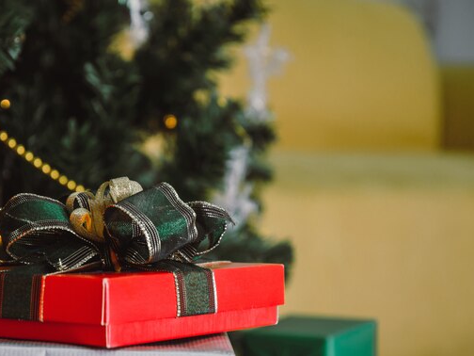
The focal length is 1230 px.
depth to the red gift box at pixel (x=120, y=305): 36.1 in
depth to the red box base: 36.4 in
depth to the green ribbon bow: 37.9 in
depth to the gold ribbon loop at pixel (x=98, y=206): 39.7 in
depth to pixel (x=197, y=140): 55.3 in
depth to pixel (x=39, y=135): 52.3 in
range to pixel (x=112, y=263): 38.8 in
